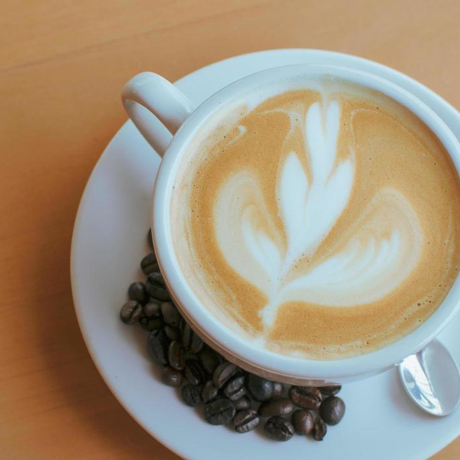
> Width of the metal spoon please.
Approx. 2.3 cm.
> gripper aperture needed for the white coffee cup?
Approx. 9.7 cm.
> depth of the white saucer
Approx. 34.1 cm.
